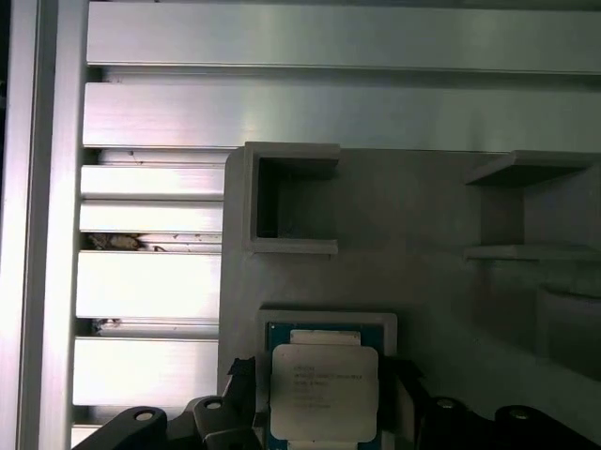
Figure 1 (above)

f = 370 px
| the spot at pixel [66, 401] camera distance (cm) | 16.8 |
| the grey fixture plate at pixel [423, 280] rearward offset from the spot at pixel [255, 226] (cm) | 3.6 |
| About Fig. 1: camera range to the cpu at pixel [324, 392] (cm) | 14.2 |
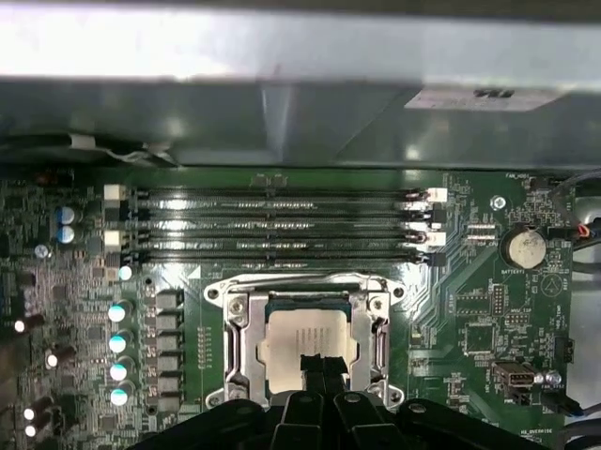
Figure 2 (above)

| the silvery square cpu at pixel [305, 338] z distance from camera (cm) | 18.4 |
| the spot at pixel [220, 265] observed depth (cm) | 18.8 |
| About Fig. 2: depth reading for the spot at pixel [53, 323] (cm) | 18.4 |
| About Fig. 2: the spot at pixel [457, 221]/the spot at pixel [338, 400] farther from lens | spot at pixel [457, 221] |
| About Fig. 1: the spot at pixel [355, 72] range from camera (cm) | 17.6 |
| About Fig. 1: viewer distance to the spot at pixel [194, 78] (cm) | 17.6 |
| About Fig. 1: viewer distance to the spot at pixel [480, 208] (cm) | 16.5 |
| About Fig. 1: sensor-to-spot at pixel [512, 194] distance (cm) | 16.5 |
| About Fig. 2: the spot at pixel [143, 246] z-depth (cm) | 18.0 |
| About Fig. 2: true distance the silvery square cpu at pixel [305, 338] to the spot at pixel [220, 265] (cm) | 5.6 |
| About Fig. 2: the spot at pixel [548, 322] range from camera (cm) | 20.1 |
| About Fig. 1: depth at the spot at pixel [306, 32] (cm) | 17.5 |
